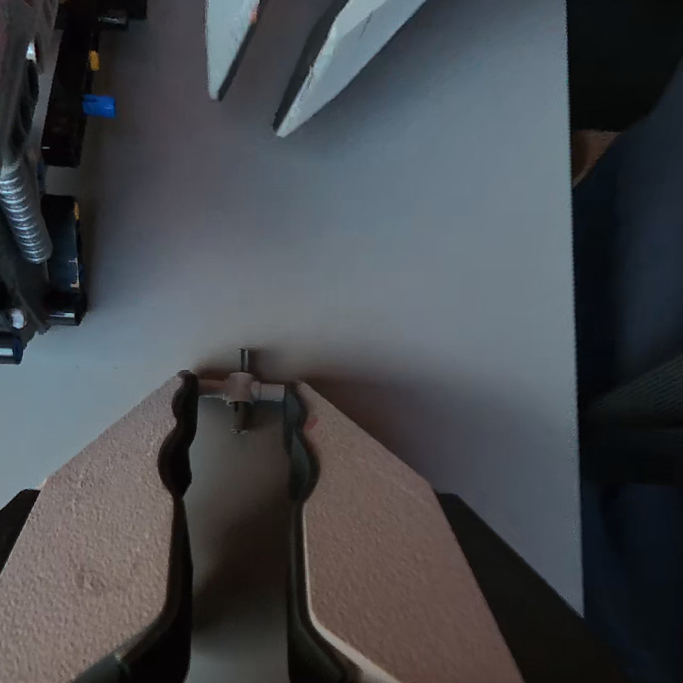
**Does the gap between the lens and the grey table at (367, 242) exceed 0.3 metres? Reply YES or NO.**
NO.

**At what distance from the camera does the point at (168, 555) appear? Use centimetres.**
I'd estimate 7.5 centimetres.

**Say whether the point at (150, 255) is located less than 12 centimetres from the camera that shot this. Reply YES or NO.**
NO.

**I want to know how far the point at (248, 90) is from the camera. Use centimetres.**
19.5 centimetres or so.

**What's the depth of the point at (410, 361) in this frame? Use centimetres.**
I'd estimate 17.0 centimetres.

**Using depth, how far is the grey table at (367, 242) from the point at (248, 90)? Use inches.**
It's about 2.6 inches.

